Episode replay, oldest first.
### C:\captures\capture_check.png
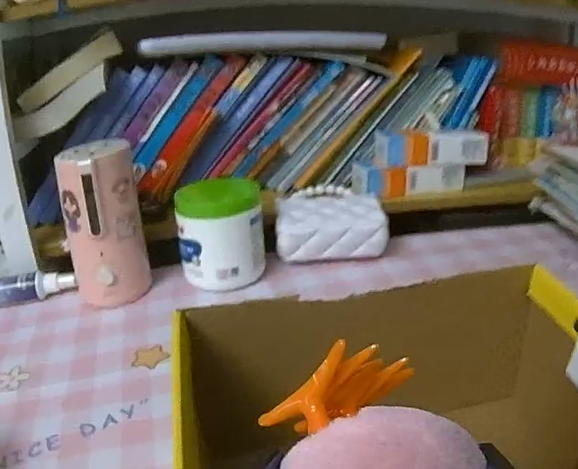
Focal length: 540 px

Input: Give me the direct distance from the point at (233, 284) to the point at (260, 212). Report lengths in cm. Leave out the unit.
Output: 8.1
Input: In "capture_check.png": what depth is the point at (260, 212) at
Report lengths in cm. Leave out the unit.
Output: 57.2
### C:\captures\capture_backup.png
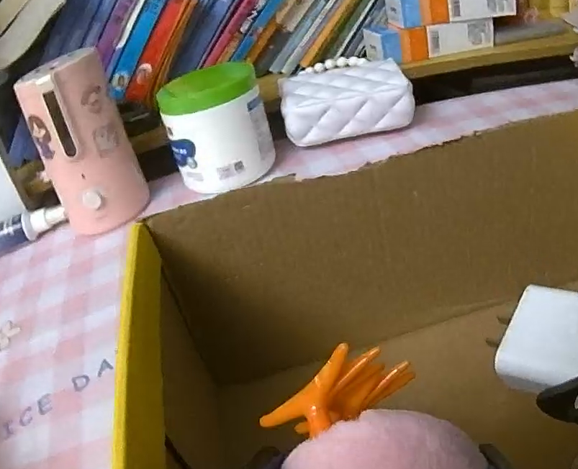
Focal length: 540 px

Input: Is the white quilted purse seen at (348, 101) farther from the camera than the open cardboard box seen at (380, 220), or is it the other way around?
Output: white quilted purse
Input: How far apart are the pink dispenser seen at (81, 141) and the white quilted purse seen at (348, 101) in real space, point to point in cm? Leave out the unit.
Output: 24.5
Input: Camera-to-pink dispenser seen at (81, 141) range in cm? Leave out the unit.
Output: 45.2
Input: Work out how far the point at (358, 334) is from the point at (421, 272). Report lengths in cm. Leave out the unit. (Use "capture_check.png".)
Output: 27.8
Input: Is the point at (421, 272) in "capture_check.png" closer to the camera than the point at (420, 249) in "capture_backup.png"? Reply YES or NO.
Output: NO
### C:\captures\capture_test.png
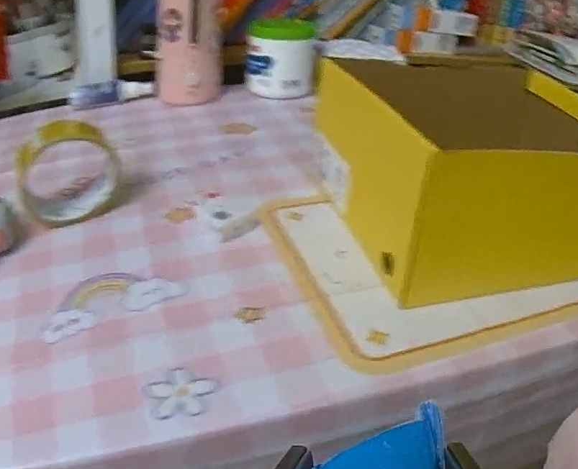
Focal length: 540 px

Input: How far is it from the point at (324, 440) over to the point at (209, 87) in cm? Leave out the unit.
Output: 53.6
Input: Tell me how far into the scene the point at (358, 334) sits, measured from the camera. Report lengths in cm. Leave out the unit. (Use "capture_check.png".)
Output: 33.6
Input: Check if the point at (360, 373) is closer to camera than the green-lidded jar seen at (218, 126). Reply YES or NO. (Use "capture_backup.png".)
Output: YES
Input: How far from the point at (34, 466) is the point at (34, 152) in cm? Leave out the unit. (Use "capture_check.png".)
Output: 43.2
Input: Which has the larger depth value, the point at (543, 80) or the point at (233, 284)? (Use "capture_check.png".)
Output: point at (543, 80)
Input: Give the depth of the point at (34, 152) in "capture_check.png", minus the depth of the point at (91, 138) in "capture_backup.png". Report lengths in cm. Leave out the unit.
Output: 19.4
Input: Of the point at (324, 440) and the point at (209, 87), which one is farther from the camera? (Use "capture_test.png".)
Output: point at (209, 87)
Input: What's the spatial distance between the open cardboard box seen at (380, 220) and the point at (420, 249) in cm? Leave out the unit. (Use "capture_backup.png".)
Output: 3.0
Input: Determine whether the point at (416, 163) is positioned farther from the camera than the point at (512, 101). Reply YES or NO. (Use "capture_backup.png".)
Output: NO
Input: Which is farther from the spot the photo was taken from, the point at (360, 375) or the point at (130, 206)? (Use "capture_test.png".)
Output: point at (130, 206)
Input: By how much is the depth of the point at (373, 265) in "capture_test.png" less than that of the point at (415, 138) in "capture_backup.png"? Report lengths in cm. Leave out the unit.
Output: 10.9
